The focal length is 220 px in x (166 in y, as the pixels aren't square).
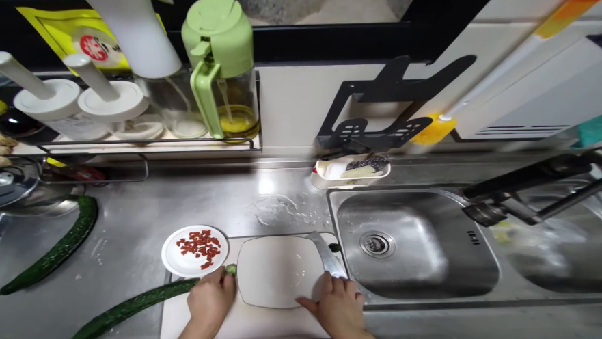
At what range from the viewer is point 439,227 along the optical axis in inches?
28.83

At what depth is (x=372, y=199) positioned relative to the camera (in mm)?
728

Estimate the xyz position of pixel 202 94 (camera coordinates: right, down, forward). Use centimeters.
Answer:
(-9.4, -9.3, 20.5)

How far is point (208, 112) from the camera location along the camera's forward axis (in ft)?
0.748

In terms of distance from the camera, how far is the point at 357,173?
573 mm

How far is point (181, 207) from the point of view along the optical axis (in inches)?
20.00

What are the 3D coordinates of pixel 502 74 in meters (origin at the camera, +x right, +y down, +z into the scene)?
(0.280, -0.174, 0.403)

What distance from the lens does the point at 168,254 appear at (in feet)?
1.356

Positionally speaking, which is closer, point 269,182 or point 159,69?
point 159,69

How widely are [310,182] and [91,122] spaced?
48.8 centimetres

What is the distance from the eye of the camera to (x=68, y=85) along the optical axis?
0.244 m

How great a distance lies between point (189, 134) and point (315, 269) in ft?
1.406

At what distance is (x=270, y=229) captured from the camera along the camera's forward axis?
50.5cm

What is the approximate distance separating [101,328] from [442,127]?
830 mm

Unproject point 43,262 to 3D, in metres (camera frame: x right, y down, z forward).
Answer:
(-0.551, 0.261, 0.340)

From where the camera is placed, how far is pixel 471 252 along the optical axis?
65.6 cm

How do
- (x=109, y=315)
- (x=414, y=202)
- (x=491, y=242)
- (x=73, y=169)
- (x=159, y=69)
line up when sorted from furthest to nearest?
(x=414, y=202) → (x=491, y=242) → (x=73, y=169) → (x=109, y=315) → (x=159, y=69)

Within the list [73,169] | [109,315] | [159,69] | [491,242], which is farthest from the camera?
[491,242]

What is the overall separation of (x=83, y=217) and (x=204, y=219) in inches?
11.58

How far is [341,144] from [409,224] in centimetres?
52.5

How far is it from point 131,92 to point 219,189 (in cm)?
36.4

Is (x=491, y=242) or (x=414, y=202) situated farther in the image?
(x=414, y=202)
